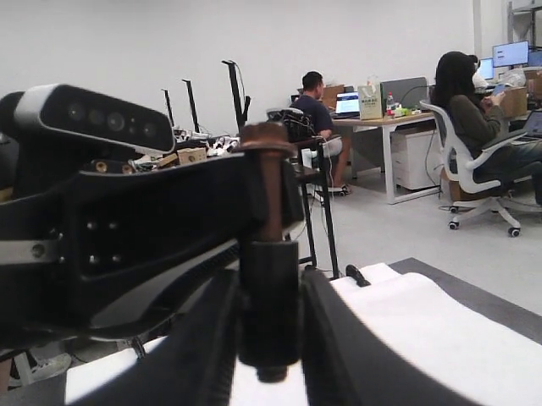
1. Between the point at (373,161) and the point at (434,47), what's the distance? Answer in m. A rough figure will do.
Straight line: 1.3 m.
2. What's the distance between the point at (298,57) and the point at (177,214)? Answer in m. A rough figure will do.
I get 4.0 m.
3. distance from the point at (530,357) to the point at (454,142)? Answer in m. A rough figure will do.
About 2.4 m, straight-line.
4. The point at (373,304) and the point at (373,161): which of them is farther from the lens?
Looks like the point at (373,161).
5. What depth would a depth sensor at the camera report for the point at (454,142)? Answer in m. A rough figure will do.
Close to 2.7 m.
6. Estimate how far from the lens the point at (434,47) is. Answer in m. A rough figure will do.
Roughly 4.4 m from the viewpoint.
